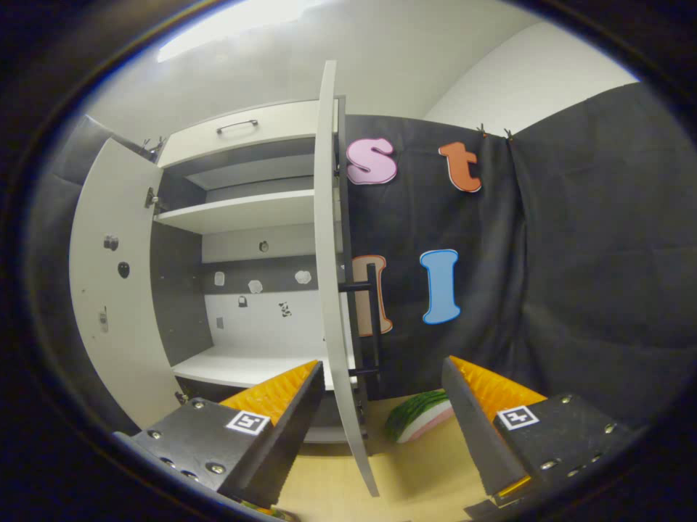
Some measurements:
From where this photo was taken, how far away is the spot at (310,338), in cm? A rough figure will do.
71cm

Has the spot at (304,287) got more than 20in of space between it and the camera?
yes

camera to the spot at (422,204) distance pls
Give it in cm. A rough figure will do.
81cm

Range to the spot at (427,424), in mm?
538mm

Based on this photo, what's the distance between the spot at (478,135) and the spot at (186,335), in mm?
1483mm

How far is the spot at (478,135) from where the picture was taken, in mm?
854mm

